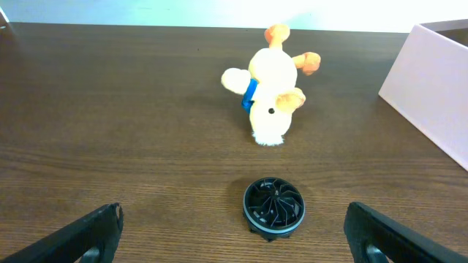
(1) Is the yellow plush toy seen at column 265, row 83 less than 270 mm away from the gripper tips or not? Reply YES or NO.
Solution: YES.
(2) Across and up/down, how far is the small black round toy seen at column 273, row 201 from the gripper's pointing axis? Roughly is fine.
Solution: Right: 0.03 m; down: 0.07 m.
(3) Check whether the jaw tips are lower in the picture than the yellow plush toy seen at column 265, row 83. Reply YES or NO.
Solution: YES.
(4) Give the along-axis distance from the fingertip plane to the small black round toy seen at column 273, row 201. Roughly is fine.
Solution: 0.08 m.
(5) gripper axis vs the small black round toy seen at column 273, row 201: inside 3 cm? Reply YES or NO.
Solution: NO.
